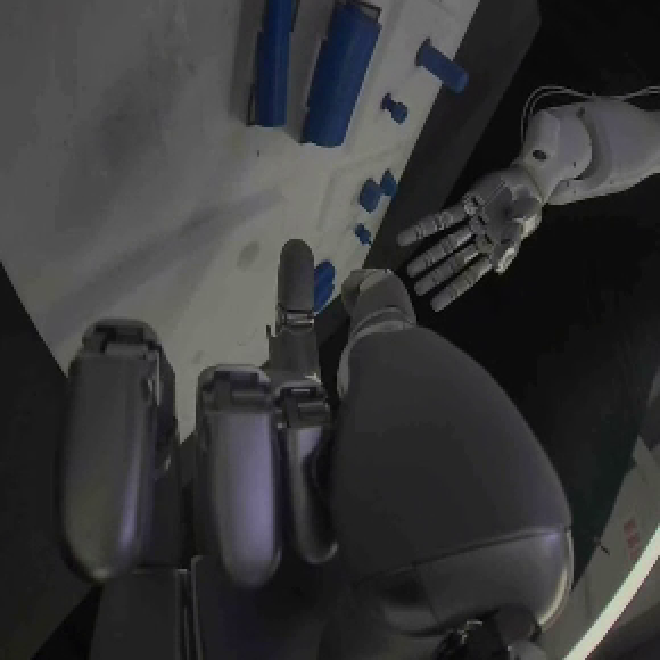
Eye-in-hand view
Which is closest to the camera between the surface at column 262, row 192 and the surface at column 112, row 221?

the surface at column 112, row 221

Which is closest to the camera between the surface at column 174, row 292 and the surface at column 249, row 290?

the surface at column 174, row 292

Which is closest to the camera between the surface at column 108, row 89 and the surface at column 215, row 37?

the surface at column 108, row 89

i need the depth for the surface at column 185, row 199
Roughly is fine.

15 cm

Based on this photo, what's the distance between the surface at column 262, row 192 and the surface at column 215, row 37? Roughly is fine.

10 cm

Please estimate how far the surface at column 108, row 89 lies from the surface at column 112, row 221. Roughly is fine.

5 cm

